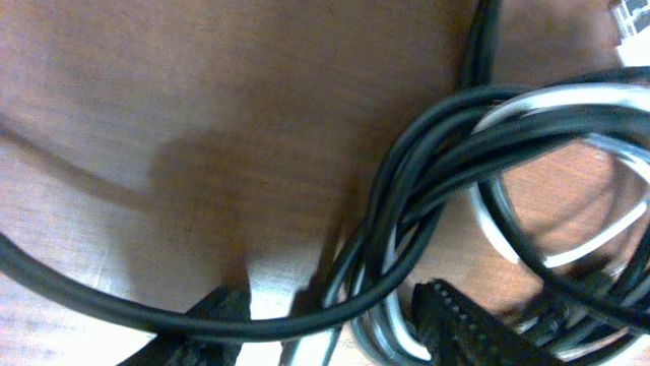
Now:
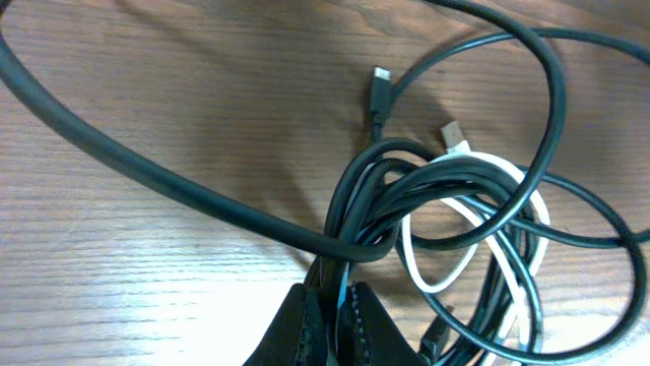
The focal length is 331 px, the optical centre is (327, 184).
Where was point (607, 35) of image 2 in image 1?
out of view
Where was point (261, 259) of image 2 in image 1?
[287, 278]
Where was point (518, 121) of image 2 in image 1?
out of view
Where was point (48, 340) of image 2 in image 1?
out of view
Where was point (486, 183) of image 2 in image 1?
moved
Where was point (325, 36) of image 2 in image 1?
out of view
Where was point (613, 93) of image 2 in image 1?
out of view
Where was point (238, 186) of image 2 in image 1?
[285, 154]
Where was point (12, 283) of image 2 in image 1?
out of view
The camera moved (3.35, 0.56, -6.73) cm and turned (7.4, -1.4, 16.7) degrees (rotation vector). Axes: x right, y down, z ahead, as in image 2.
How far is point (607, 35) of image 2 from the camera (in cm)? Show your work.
Same point in image 1: out of view, so can't triangulate
Depth ≈ 21.7 cm
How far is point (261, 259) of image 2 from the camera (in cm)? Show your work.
Same point in image 1: (287, 278)
Lens distortion: small
Without the rotation = (287, 278) rotated by (-7.4, 1.4, -16.7) degrees = (330, 332)
Parallax in y = 332 - 259 = 73 px
Pixels from centre = 332 - 184 = 148 px
Depth = (focal length · move down - pixels from centre · move ahead) / parallax = (331 · 0.56 - 148 · (-6.73)) / 73 = (185.36 - (-996.04)) / 73 = 1181.4 / 73 = 16.2 cm
